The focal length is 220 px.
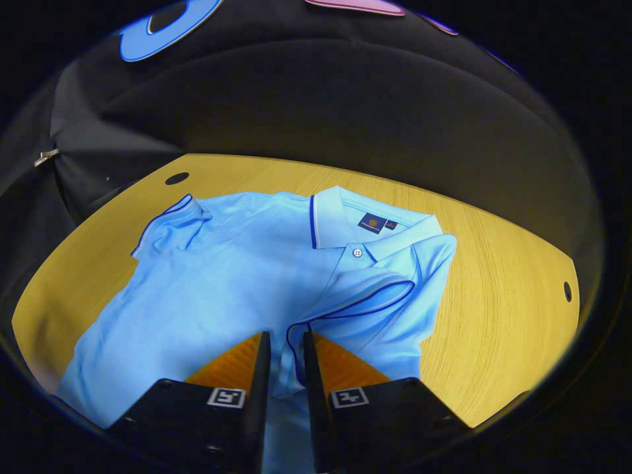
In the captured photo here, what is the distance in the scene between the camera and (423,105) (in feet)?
0.612

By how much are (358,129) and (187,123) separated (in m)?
0.337

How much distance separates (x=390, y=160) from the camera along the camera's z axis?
29.5cm

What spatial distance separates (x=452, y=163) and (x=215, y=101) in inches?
15.35

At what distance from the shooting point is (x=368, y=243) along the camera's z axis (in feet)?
0.757

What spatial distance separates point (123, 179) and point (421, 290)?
732 mm

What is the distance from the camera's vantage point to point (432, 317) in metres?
0.148

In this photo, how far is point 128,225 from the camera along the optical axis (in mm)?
232

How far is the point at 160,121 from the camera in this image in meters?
0.305

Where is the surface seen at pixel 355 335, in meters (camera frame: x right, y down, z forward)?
(0.033, 0.084, 0.143)

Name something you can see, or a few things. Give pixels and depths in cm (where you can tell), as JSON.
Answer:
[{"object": "shirt", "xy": [233, 289], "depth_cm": 17.4}, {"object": "worktop", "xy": [496, 296]}]

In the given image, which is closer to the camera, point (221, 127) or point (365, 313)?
point (365, 313)

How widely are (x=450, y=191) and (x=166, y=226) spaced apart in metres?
0.415

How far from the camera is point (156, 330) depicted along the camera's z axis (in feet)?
0.423

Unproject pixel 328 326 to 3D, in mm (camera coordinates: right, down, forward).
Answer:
(11, 78, 149)

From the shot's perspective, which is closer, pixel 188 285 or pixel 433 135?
pixel 188 285

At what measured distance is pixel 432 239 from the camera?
0.213m

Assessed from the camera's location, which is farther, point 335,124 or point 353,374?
point 335,124
